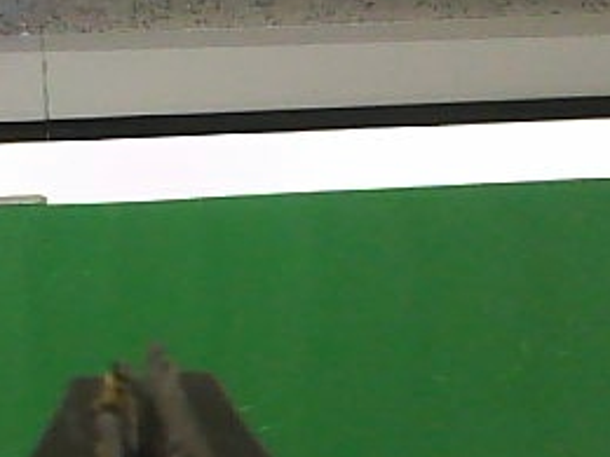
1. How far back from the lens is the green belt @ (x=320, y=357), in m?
0.311 metres
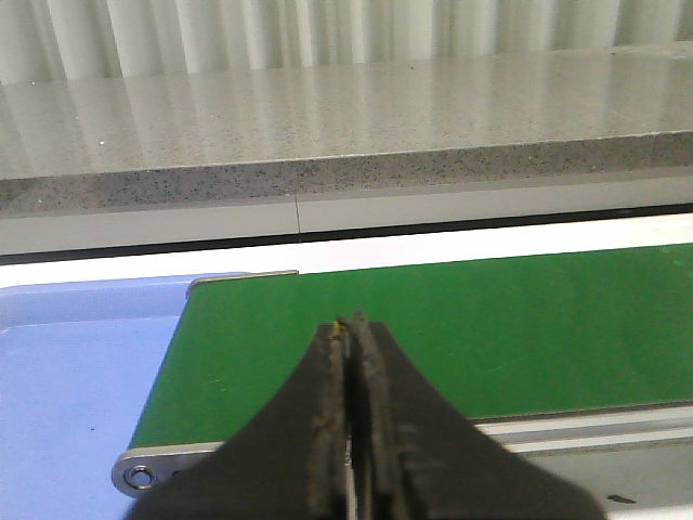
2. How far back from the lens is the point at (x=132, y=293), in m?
0.450 metres
